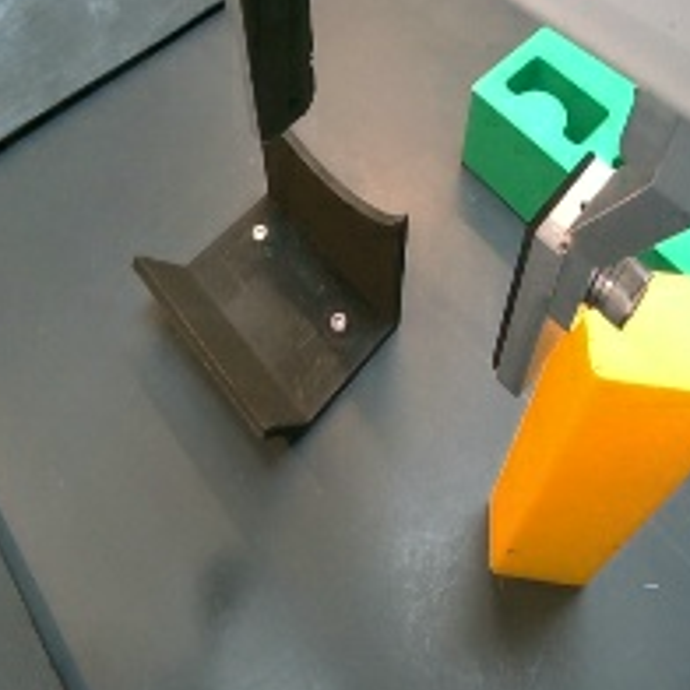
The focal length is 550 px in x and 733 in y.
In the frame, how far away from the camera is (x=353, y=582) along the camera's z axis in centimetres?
28.2

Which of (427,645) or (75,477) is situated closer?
(427,645)

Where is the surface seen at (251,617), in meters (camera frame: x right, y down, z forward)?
(-0.046, 0.101, 0.276)

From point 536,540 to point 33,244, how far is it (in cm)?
34.9

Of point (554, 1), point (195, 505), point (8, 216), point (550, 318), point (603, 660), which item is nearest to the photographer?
point (554, 1)

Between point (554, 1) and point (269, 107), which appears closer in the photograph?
point (554, 1)

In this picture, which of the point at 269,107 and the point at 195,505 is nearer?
the point at 269,107

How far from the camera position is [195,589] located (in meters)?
0.28

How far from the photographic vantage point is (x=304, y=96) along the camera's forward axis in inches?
6.28

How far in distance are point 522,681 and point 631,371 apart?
0.16 meters

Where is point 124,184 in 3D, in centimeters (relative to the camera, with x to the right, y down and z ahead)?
(-16.0, -8.8, 40.1)

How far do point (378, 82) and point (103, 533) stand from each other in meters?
0.32

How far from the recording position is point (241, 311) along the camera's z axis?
0.34m

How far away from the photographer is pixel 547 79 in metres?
0.38

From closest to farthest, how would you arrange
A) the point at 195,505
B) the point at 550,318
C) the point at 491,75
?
1. the point at 550,318
2. the point at 195,505
3. the point at 491,75

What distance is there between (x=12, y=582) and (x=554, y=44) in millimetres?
412

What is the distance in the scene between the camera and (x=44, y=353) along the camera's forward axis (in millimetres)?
343

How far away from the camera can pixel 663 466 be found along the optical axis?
0.18m

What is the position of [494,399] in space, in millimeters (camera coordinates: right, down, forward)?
(88, 24, 322)

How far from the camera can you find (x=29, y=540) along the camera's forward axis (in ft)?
0.97

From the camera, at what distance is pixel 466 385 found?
0.33m

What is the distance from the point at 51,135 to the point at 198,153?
0.12m

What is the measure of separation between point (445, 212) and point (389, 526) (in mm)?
175
